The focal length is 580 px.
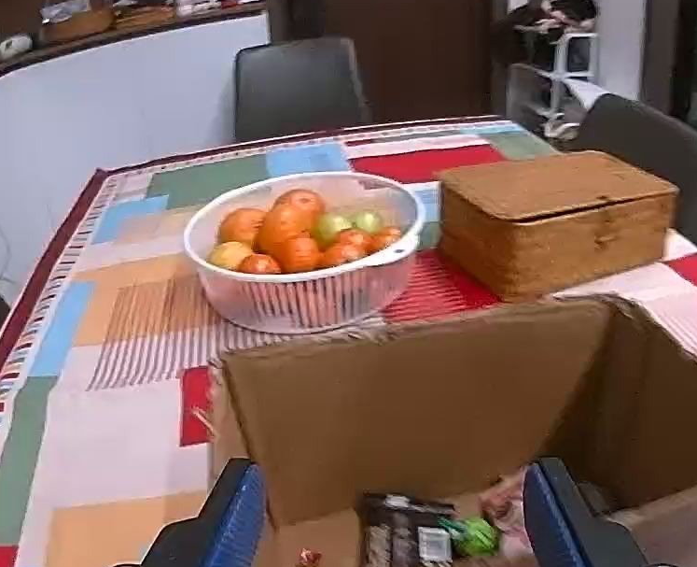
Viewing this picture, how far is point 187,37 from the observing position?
1.714 meters

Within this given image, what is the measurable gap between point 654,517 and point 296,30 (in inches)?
92.00

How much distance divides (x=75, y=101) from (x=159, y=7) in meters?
0.441

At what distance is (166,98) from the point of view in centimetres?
179.5

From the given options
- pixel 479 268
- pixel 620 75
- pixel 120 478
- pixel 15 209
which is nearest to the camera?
pixel 120 478

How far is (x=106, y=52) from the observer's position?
1.676 metres

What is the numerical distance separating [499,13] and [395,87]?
556 mm

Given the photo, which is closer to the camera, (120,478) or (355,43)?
(120,478)

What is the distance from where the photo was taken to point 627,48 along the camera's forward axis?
1.774 m

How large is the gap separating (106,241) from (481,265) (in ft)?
1.746

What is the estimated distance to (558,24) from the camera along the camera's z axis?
190.8 centimetres

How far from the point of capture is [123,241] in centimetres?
78.2

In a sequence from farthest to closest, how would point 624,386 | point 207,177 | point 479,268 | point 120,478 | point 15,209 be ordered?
point 15,209, point 207,177, point 479,268, point 120,478, point 624,386

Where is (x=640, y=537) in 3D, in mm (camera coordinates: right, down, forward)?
(108, 93, 178)

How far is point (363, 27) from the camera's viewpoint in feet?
7.341

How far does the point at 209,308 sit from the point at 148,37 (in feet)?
4.796

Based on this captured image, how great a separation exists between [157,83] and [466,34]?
1.338m

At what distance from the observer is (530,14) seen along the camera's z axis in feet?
6.613

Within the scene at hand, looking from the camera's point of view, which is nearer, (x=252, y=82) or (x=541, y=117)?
(x=252, y=82)

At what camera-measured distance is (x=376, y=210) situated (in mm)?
683

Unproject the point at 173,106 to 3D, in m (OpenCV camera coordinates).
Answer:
(-0.594, -0.599, 1.811)

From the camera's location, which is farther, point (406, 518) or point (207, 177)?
point (207, 177)

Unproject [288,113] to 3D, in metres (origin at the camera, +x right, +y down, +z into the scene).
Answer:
(-0.177, -0.493, 1.613)
